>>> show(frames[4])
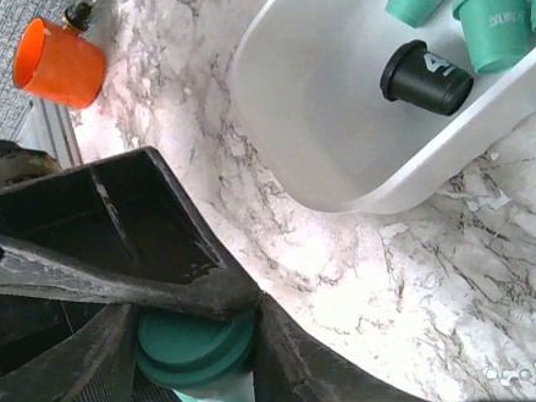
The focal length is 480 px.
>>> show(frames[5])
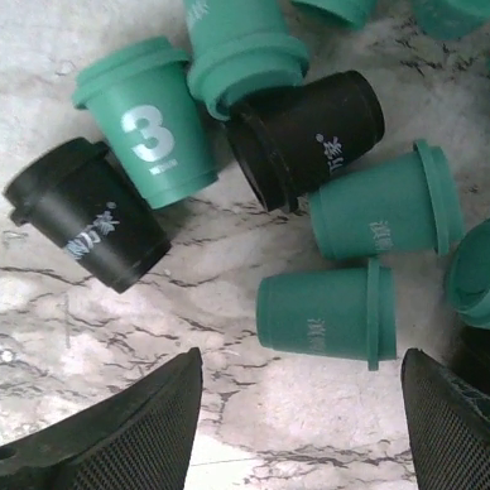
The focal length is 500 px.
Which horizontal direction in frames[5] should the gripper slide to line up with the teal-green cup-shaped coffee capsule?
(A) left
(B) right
A

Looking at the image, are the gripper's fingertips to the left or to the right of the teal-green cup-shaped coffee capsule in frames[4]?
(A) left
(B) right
A

